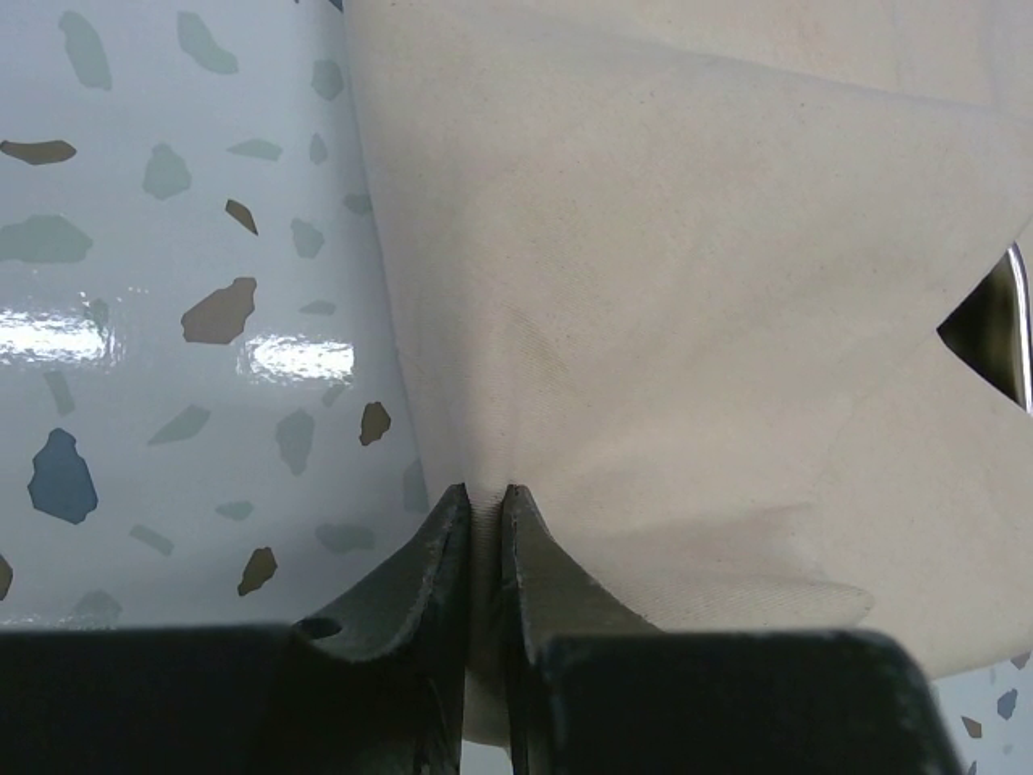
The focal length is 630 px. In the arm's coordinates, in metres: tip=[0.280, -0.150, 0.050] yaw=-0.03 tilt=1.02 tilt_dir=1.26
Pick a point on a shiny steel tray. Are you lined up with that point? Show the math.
Shiny steel tray: at (1004, 331)
Spot straight below the gripper: (438, 490)
Gap right in the picture ≈ 0.247 m
Gap up in the picture ≈ 0.066 m
Picture right, in the arm's axes = (cos(yaw), sin(yaw)) = (cos(-0.03), sin(-0.03)) = (1.000, -0.030)
Picture up, in the arm's axes = (-sin(yaw), cos(yaw)) = (0.030, 1.000)
Move = gap right × picture right + gap up × picture up = 0.247 × (1.000, -0.030) + 0.066 × (0.030, 1.000) = (0.249, 0.059) m
Goal = tip + move = (0.280, -0.150) + (0.249, 0.059) = (0.529, -0.091) m
Length of the move = √(0.249² + 0.059²) = 0.256 m
Lined up (within 0.02 m)? 0.256 ≥ 0.02, so no
